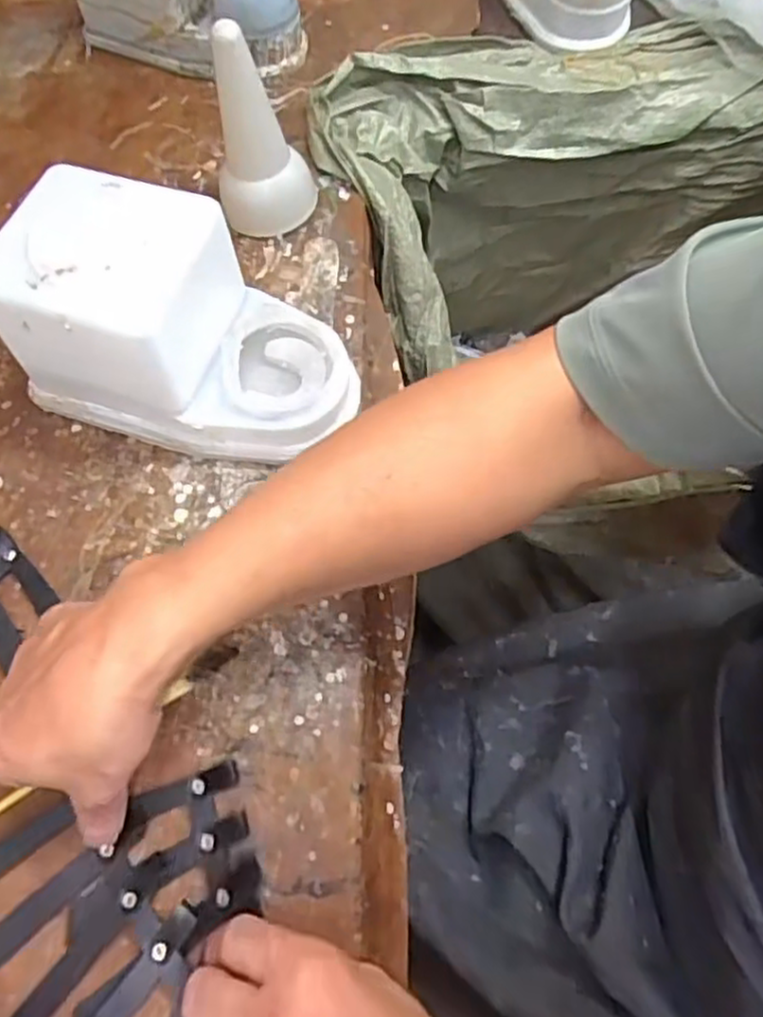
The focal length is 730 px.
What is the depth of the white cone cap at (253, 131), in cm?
49.5
